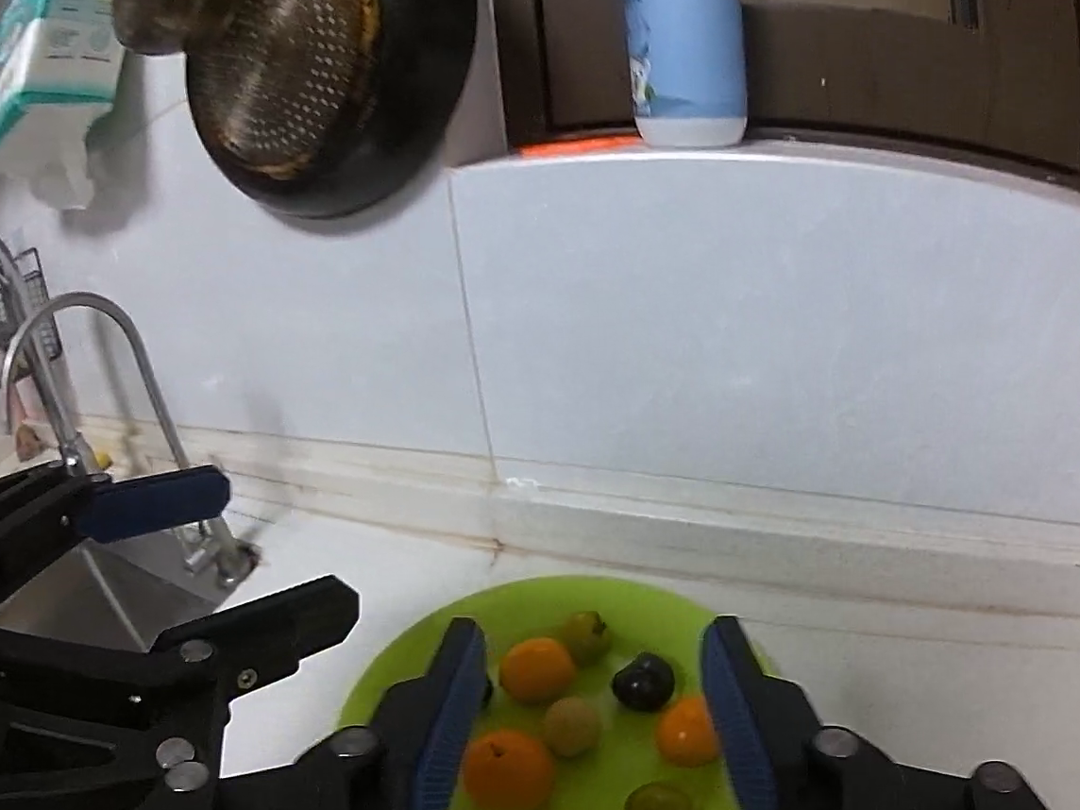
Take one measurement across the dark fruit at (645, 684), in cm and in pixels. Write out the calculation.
Actual size ≈ 3.0 cm
Opposite edges: (622, 704), (670, 665)
Apparent size = √((670 − 622)² + (704 − 665)²) = 62 px
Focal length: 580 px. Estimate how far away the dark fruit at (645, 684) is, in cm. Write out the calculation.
Distance from the camera = focal length × actual size ÷ apparent size = 580 × 3.0 ÷ 62 = 28.1 cm
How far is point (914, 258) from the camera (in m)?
0.233
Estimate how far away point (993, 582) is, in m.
0.291
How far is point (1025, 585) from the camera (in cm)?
28.4
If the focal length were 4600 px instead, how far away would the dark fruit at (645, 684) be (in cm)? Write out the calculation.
Distance from the camera = focal length × actual size ÷ apparent size = 4600 × 3.0 ÷ 62 = 222.6 cm
